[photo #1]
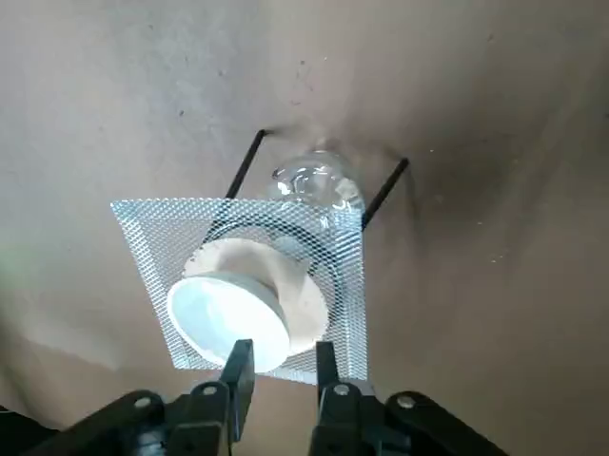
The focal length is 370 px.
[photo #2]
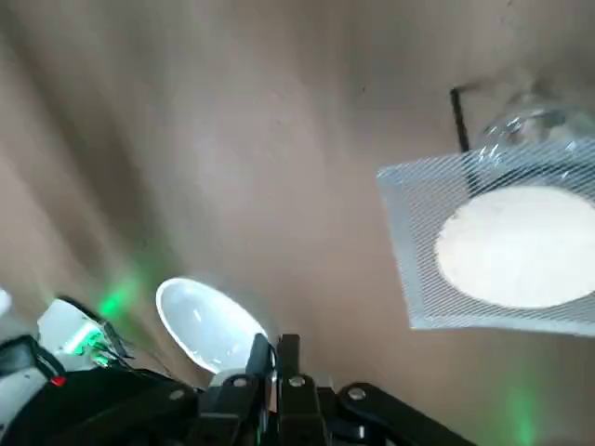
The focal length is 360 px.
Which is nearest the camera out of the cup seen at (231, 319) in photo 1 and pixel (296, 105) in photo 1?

The cup seen at (231, 319) in photo 1 is closer to the camera.

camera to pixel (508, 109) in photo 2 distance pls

Approximately 26.1cm.

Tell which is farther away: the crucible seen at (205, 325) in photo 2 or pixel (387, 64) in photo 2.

Pixel (387, 64) in photo 2, I'd say.

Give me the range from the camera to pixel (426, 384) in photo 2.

Approximately 52.0cm.

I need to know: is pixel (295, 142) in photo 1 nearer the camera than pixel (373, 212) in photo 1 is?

No

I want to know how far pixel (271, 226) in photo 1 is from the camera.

It's about 17.4cm away.

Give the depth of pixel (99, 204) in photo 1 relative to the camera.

37.7cm from the camera.

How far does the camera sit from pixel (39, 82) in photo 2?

That's 43.6cm.

